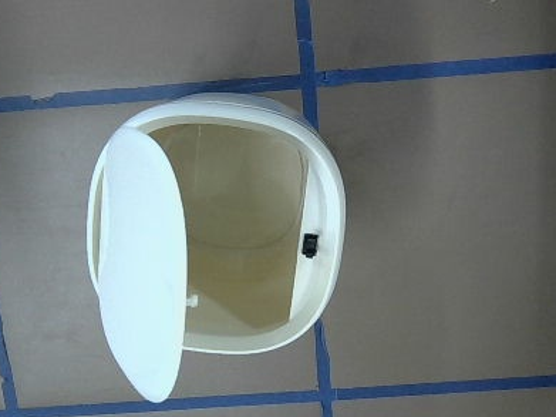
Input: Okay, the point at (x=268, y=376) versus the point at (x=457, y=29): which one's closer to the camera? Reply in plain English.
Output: Checking the point at (x=268, y=376) against the point at (x=457, y=29), the one with less depth is the point at (x=457, y=29).
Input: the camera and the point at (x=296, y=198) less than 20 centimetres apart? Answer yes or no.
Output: no
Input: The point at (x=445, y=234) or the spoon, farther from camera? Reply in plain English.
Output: I can't answer that: there isn't a spoon in the photo.
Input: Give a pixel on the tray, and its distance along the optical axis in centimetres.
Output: No tray in view, so I can't say.
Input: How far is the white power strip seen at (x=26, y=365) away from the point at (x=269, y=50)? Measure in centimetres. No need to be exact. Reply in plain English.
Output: This image doesn't seem to have a white power strip in it.
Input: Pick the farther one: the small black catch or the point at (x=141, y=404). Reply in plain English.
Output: When the small black catch and the point at (x=141, y=404) are compared by camera distance, the farther is the point at (x=141, y=404).
